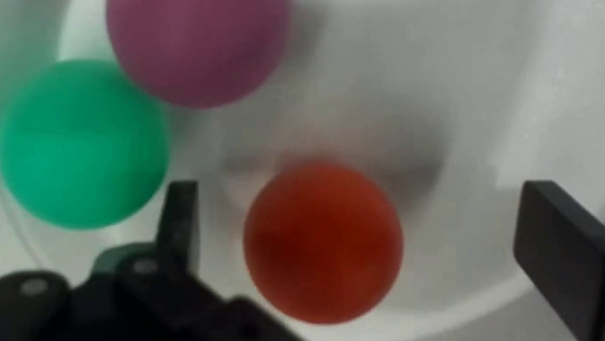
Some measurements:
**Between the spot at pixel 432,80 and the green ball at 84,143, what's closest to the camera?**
green ball at 84,143

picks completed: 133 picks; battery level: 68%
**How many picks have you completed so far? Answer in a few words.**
133 picks

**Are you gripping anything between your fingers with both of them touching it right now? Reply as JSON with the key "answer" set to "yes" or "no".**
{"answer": "no"}

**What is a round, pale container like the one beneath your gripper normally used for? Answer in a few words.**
holding food or small items

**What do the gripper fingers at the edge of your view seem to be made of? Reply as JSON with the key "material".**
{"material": "black plastic"}

